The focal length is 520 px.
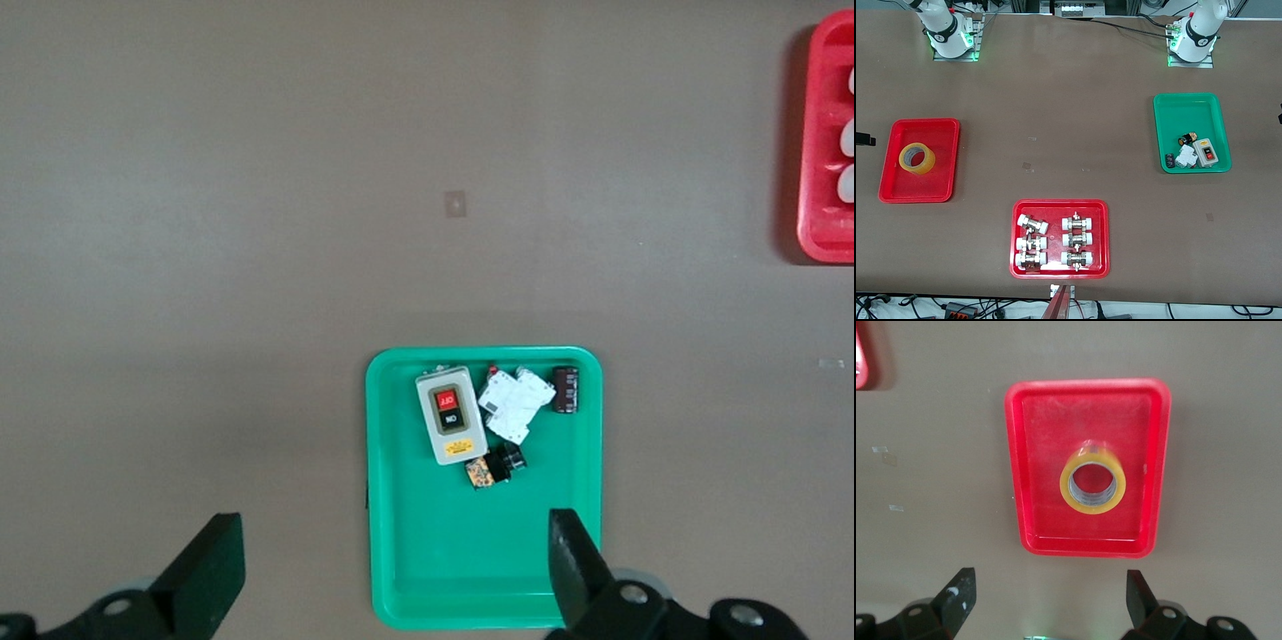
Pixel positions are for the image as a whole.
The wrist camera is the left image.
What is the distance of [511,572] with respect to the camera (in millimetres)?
620

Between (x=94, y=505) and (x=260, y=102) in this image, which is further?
(x=94, y=505)

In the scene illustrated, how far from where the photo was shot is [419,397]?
0.55 meters

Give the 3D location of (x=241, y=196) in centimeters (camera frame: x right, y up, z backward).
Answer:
(-21.3, 14.6, -58.2)

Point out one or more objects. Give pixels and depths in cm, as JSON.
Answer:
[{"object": "green tray", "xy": [400, 534], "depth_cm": 61.6}]

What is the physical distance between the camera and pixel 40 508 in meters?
0.62

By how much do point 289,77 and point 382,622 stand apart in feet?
2.06

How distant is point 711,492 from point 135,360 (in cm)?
69.9

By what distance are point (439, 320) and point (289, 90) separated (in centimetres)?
30.6

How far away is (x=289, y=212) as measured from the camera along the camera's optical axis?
58.3cm

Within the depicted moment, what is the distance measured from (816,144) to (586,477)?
45.2cm

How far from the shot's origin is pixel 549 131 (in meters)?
0.57

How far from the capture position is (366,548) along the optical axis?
620mm

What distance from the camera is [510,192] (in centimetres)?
58.1

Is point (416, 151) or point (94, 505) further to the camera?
point (94, 505)

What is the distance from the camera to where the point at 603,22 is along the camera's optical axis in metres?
0.56

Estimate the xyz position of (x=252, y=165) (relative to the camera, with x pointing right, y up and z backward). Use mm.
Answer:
(-200, 180, -578)
